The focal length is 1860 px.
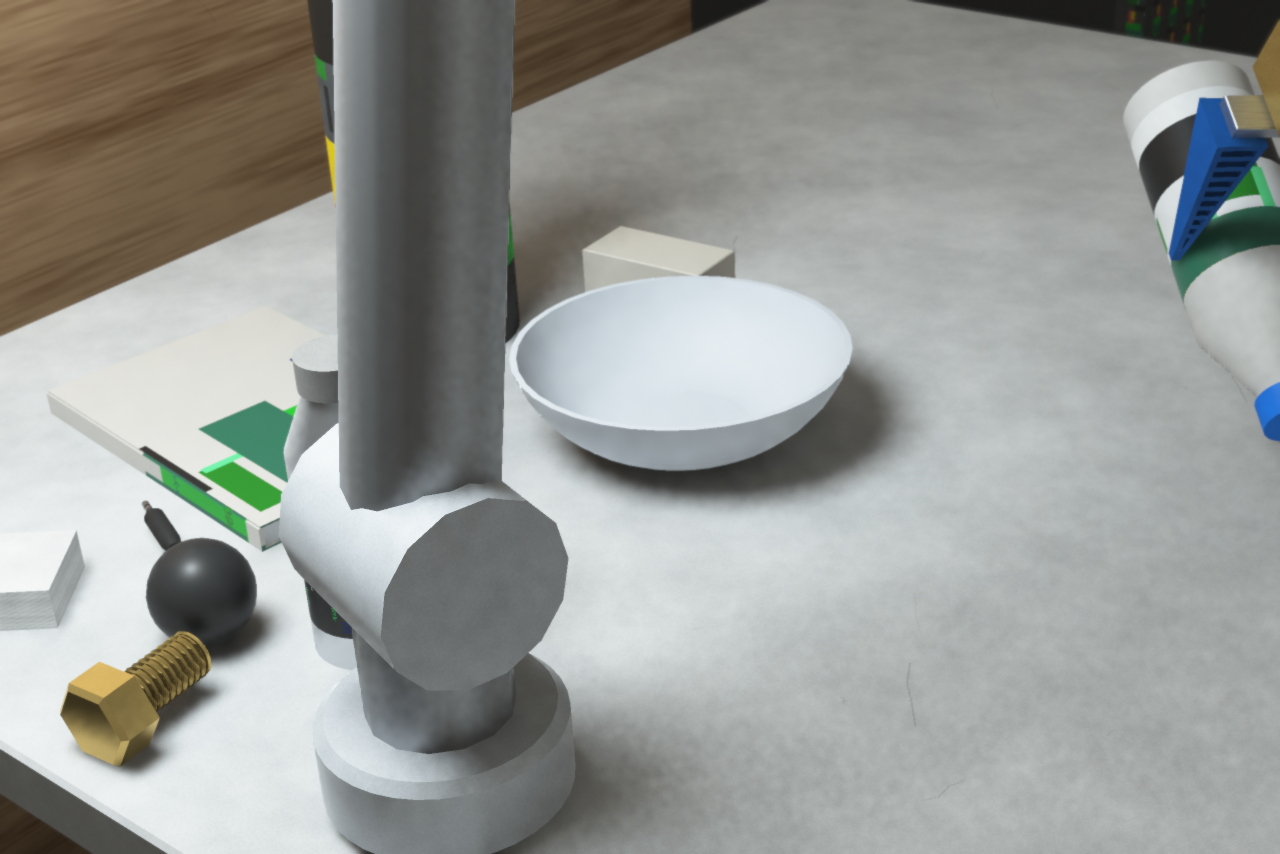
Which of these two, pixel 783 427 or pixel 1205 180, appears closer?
pixel 1205 180

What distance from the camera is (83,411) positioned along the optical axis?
0.893m

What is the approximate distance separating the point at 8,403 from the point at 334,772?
40.0cm

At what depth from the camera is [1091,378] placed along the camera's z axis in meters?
0.899

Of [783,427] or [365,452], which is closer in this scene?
[365,452]

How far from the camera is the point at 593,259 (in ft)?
3.179

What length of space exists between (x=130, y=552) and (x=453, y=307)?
316 millimetres

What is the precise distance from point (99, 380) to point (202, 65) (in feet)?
1.203

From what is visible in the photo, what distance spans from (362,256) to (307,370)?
131 millimetres

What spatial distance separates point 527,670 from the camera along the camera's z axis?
0.656 metres

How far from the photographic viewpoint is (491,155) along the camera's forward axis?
0.538 m

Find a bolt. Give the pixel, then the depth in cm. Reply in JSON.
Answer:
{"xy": [131, 698], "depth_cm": 66.8}

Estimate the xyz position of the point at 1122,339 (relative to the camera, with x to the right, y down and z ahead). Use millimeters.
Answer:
(242, -44, 934)

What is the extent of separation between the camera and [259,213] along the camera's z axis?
4.237 feet

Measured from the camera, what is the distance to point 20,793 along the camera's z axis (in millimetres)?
696

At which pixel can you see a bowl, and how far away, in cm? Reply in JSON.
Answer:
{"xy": [681, 369], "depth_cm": 91.1}

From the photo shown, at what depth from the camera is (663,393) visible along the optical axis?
0.898 m

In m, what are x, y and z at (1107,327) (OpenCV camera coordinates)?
(0.237, -0.051, 0.946)

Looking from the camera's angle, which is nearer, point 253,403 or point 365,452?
point 365,452
